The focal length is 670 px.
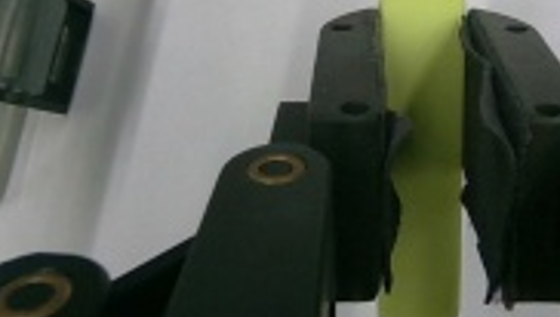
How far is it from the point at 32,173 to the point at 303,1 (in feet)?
0.25

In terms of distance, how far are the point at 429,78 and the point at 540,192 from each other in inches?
0.97

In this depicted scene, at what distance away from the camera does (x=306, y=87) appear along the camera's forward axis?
160mm

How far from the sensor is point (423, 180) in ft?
0.32

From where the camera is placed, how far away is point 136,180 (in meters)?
0.16

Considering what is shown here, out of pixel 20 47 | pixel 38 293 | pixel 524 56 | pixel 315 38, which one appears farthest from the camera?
pixel 315 38

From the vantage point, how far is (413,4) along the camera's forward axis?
91mm

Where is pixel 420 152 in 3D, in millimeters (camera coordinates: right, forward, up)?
(20, 96, 1)

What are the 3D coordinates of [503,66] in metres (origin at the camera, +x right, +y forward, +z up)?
(0.030, 0.085, 0.012)

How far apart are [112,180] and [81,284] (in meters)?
0.10

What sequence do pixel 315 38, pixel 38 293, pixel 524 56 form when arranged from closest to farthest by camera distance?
1. pixel 38 293
2. pixel 524 56
3. pixel 315 38

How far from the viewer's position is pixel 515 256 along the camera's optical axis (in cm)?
8.1

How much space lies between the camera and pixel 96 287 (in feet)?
0.22

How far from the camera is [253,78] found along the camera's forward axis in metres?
0.16

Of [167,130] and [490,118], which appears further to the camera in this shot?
[167,130]

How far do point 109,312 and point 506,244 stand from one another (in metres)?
0.05

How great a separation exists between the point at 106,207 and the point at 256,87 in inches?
1.75

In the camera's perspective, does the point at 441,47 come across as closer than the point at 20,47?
Yes

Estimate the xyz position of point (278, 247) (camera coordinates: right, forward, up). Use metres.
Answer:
(0.000, 0.064, -0.008)

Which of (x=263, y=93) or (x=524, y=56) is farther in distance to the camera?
(x=263, y=93)

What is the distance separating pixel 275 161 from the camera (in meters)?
0.08

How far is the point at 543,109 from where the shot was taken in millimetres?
77
